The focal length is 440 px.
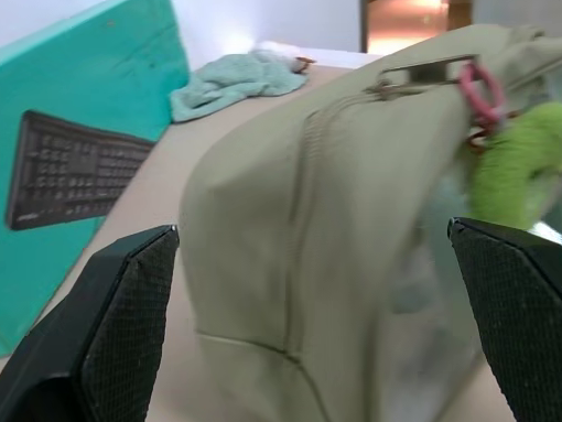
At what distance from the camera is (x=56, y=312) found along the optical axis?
0.066 meters

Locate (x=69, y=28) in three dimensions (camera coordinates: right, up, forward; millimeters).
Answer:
(-188, 164, 380)

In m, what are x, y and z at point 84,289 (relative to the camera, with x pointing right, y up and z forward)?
(-0.032, -0.013, 0.070)

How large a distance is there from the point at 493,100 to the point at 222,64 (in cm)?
54.0

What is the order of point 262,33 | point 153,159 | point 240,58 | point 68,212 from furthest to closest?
point 262,33 > point 240,58 > point 153,159 > point 68,212

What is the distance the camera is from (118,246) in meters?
0.085

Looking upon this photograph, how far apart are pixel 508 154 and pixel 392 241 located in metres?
0.067

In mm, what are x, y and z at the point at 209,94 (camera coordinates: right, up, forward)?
(-98, 161, 595)

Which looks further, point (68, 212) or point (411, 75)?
point (68, 212)

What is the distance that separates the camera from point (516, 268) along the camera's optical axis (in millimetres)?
77

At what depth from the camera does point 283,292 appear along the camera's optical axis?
151 mm

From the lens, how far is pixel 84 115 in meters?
0.383

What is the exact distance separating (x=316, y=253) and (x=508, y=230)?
0.199ft

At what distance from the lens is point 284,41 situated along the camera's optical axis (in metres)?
0.971

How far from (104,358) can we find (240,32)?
0.881m

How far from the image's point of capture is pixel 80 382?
5.7 cm

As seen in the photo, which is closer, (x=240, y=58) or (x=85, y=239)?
(x=85, y=239)

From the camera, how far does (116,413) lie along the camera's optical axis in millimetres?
65

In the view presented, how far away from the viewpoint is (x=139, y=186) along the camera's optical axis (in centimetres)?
44.7

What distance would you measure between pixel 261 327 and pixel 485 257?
0.096m

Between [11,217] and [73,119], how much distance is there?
0.116m

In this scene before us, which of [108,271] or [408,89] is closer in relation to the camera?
[108,271]

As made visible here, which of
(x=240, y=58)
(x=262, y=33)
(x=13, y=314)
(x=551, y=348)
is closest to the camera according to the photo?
(x=551, y=348)
